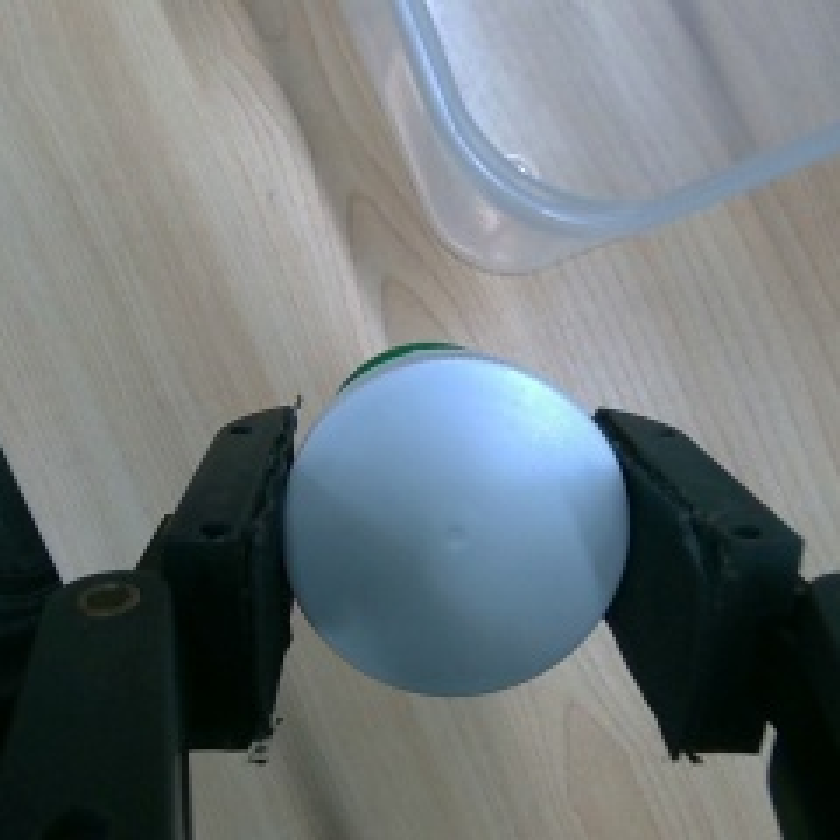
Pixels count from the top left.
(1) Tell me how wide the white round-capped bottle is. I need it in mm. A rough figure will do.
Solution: around 39 millimetres
